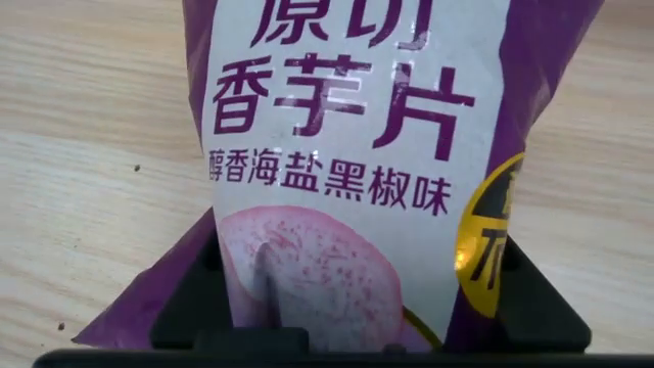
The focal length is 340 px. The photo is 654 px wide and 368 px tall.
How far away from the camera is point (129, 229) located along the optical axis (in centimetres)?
19.0

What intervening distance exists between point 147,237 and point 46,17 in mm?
204

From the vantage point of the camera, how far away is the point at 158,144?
213mm

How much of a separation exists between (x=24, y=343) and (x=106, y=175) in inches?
3.71

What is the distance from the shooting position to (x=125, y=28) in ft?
0.83

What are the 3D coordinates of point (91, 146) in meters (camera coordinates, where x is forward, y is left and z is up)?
(0.212, 0.148, 0.023)

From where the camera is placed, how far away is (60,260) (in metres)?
0.18

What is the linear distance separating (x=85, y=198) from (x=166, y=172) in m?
0.05

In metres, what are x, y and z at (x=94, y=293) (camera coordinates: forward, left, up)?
(0.176, 0.121, -0.059)

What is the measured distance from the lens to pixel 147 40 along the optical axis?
248mm

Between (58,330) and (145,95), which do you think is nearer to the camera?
(58,330)

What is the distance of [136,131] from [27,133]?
6.9 centimetres

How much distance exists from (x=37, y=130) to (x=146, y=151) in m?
0.07

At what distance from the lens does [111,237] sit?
0.618ft

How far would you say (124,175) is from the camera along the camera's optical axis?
0.20 meters

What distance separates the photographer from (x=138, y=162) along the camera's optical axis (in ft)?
0.68

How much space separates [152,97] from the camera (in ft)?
0.75

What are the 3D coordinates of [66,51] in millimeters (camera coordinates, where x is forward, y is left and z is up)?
(242, 187, 95)

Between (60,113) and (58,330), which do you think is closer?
(58,330)

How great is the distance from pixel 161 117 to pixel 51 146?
6.9 centimetres
